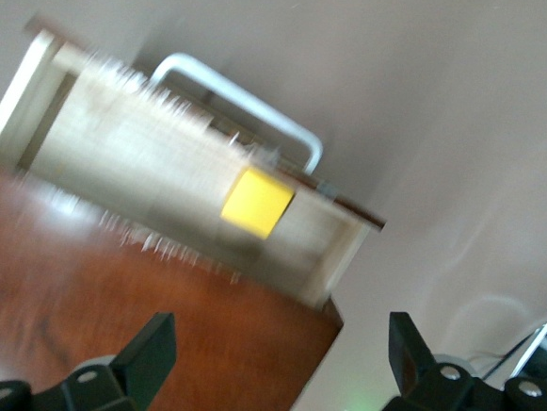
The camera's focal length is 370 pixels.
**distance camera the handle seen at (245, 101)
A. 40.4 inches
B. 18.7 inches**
B.

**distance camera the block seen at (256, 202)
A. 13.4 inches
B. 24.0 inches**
A.

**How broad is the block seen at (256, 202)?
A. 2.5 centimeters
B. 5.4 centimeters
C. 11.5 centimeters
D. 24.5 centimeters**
B.

